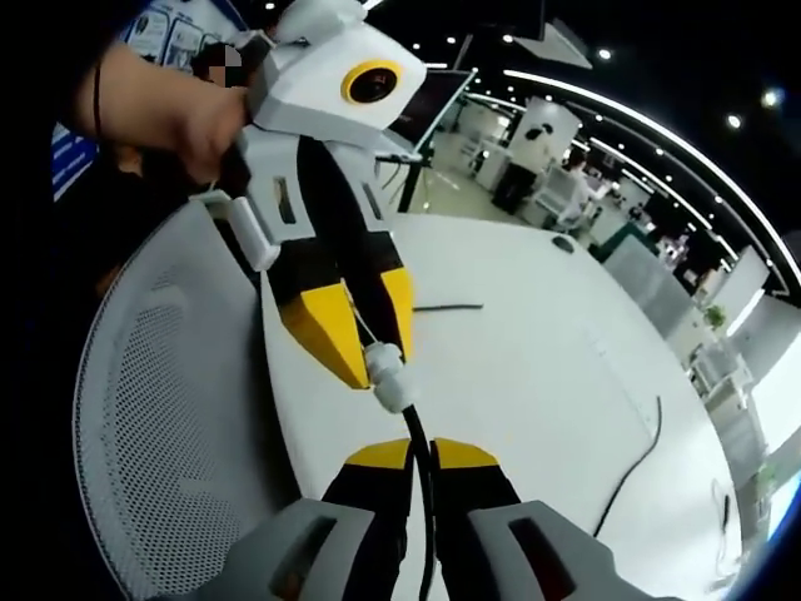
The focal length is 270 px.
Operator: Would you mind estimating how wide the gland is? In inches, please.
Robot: 0.7 inches
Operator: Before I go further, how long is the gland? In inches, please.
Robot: 1.2 inches
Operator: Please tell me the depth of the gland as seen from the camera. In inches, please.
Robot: 4.2 inches
